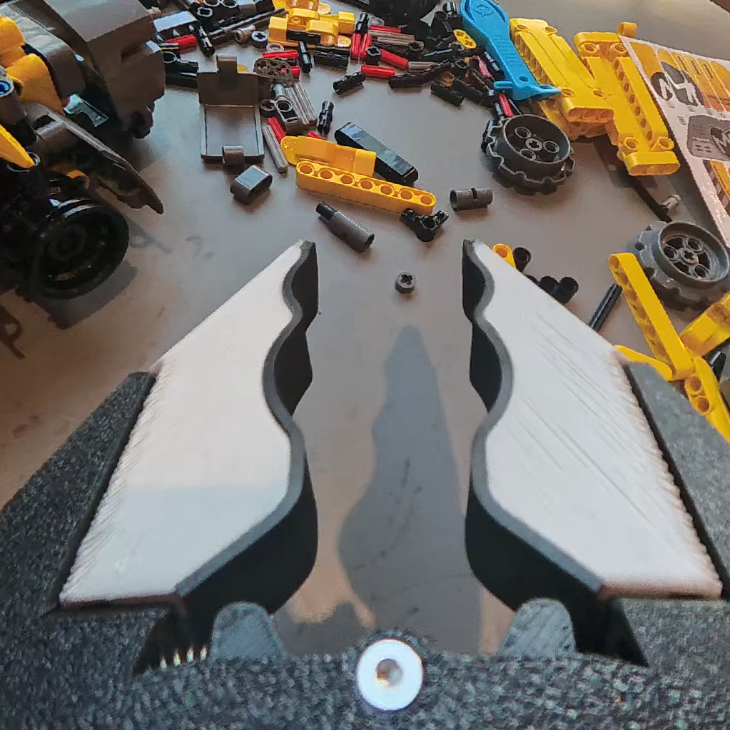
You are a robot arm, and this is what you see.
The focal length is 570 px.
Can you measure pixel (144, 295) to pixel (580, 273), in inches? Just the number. 6
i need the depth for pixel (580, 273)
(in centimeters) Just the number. 22
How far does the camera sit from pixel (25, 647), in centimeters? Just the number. 6
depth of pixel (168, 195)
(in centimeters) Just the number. 21
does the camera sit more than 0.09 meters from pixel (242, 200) yes
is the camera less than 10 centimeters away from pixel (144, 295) no
